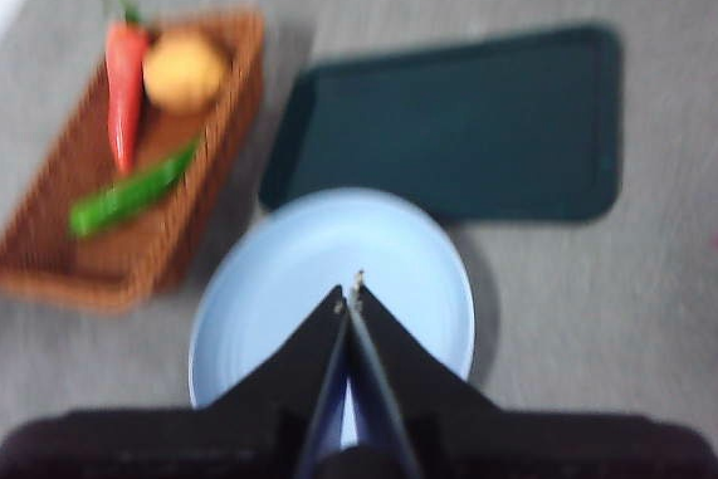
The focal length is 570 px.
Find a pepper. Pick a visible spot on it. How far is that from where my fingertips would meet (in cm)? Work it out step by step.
Where the fingertips would meet: at (348, 299), depth ≈ 13.4 cm
Pepper: at (133, 194), depth ≈ 49.4 cm
Forward = object depth − fingertip depth = 49.4 − 13.4 = 36.0 cm
Right of the fingertips ≈ -18.7 cm
Down from the fingertips ≈ -2.3 cm
Straight-line distance = √(forward² + right² + down²) = √(36.0² + (-18.7)² + (-2.3)²) = 40.6 cm
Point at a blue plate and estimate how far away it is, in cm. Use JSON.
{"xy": [264, 318], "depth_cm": 41.9}
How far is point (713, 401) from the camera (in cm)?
28.1
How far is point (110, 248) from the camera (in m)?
0.51
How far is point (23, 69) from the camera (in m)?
0.78
